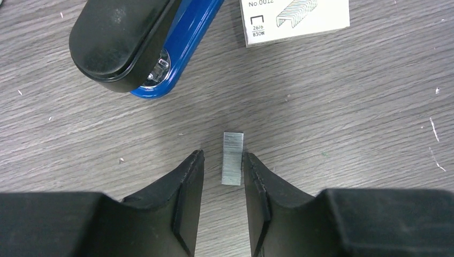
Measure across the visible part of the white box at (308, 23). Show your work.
Real span: about 5.7 cm
Endpoints: (243, 23), (349, 23)
Span in the image = 349 - 243 = 106 px
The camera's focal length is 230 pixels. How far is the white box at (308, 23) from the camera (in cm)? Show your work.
Distance from the camera = focal length * real span / span in the image = 230 * 5.7 / 106 = 12.4 cm
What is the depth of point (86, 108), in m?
0.150
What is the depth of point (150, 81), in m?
0.138
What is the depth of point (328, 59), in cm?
14.2
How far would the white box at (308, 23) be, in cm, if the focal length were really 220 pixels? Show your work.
Distance from the camera = focal length * real span / span in the image = 220 * 5.7 / 106 = 11.8 cm
